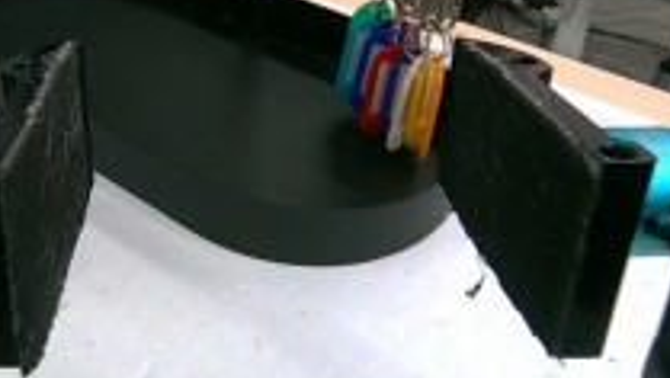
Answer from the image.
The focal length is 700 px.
How far off is the surface at (293, 155) from the tray seen at (174, 116)?
=> As the crow flies, the tray seen at (174, 116) to the surface at (293, 155) is 62 mm.
How far apart are the surface at (629, 318) and the surface at (597, 286) in real space, point to point?
=> The distance of the surface at (629, 318) from the surface at (597, 286) is about 209 mm.
I'd like to know the distance between the surface at (517, 27) and the surface at (129, 174).
=> The 3D distance between the surface at (517, 27) and the surface at (129, 174) comes to 1815 mm.
How far is it from the surface at (216, 302) over to the surface at (424, 357)?
=> The actual distance between the surface at (216, 302) and the surface at (424, 357) is close to 73 mm.
Who's farther from the camera here, the tray seen at (174, 116) or the surface at (517, 27)?
=> Seen from the camera, of the tray seen at (174, 116) and the surface at (517, 27) the further one is the surface at (517, 27).
